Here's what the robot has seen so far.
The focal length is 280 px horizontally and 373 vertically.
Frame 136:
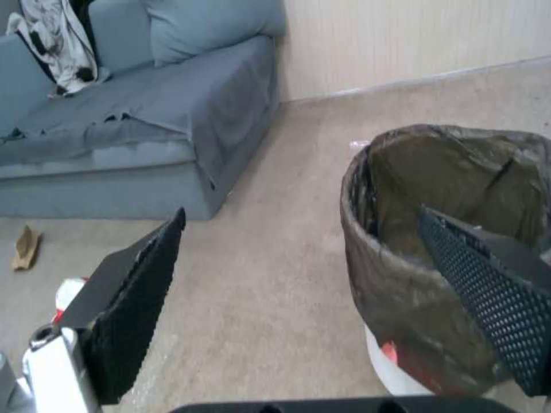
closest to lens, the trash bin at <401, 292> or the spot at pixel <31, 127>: The trash bin at <401, 292>.
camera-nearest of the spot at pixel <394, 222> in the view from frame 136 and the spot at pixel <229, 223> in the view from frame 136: The spot at pixel <394, 222> in the view from frame 136.
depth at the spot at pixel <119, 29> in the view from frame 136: 147.2 cm.
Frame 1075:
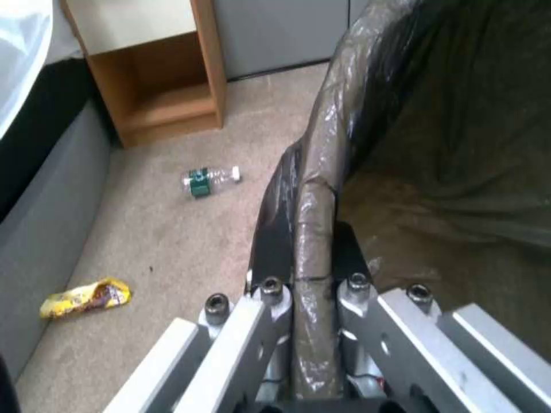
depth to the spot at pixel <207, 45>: 94.7 cm.
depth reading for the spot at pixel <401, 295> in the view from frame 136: 32.9 cm.
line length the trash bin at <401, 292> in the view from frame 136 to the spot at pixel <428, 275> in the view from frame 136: 4.0 cm.
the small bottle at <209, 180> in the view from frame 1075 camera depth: 83.2 cm.
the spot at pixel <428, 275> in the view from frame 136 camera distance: 29.3 cm.
